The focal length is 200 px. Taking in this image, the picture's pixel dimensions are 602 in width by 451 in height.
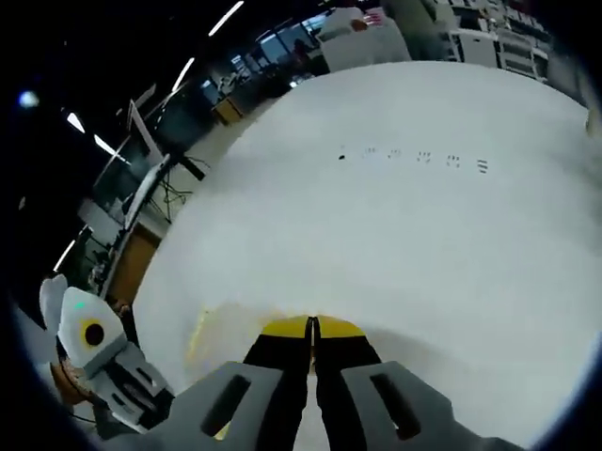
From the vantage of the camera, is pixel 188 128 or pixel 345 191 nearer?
pixel 345 191

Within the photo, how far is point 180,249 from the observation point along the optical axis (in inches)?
15.99

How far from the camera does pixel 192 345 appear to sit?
234 mm

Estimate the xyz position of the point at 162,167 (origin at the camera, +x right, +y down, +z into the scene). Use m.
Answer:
(-0.444, -0.185, 0.464)

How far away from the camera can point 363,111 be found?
1.173 ft

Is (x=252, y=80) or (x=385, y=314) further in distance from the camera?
(x=252, y=80)

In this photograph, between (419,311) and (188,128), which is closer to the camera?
(419,311)

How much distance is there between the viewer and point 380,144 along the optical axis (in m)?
0.277

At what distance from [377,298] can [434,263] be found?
0.063m

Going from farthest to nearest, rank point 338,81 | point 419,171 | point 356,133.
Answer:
point 338,81
point 356,133
point 419,171

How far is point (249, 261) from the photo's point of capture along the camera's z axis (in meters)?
0.270

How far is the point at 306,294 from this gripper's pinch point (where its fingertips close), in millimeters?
79

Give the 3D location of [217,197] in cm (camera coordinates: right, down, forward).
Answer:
(-21.8, -7.4, 43.9)

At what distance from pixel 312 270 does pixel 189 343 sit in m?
0.240

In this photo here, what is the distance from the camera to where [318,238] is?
0.776 feet

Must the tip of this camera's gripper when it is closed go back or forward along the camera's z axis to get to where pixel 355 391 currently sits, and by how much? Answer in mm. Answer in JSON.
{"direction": "back", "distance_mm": 84}

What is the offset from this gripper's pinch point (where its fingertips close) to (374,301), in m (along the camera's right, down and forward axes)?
(0.049, 0.011, 0.040)

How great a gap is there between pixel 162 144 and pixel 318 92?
543 mm

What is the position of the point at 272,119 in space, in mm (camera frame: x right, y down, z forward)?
(-121, -363, 585)

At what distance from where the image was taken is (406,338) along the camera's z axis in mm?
135

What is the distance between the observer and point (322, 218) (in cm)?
25.1

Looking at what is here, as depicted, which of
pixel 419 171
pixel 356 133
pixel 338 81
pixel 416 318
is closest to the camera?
pixel 416 318

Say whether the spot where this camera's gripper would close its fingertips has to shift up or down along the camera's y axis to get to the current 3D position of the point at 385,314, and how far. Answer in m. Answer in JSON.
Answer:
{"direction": "down", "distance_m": 0.021}

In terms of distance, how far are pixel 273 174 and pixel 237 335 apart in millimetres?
286

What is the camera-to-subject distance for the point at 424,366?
11.3 cm

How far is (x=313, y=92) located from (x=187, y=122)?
5227mm

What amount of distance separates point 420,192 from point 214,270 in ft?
1.046
